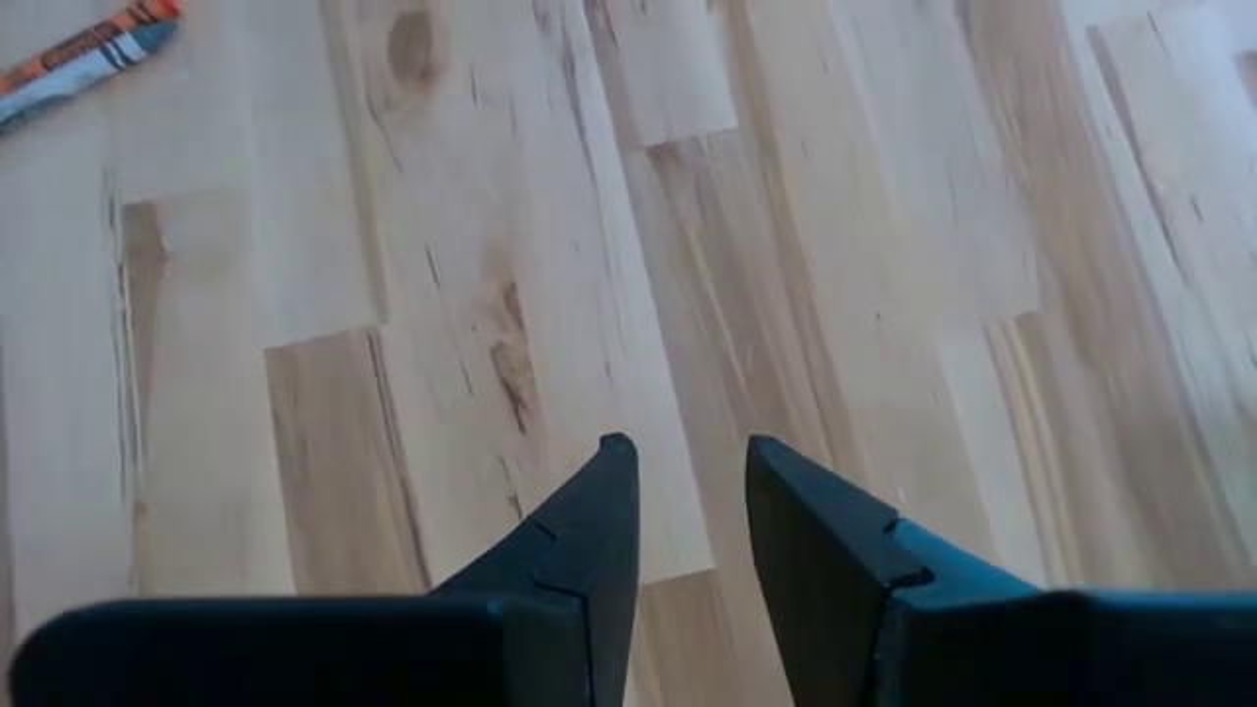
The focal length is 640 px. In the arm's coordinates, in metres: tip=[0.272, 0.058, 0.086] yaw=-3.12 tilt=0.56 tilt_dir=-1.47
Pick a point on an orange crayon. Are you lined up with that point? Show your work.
Orange crayon: pixel (110, 30)
Where the gripper would land: (689, 471)
Offset right in the image ≈ -0.206 m
Offset up in the image ≈ 0.155 m
Image right, in the arm's axes = (cos(yaw), sin(yaw)) = (cos(-3.12), sin(-3.12)) = (-1.000, -0.022)
Image up, in the arm's axes = (-sin(yaw), cos(yaw)) = (0.022, -1.000)
Move = offset right × image right + offset up × image up = -0.206 × (-1.000, -0.022) + 0.155 × (0.022, -1.000) = (0.209, -0.150) m
New position = tip + move = (0.272, 0.058) + (0.209, -0.150) = (0.481, -0.092) m
Length of the move = √(0.209² + (-0.150)²) = 0.257 m
Lined up (within 0.02 m)? 0.257 ≥ 0.02, so no
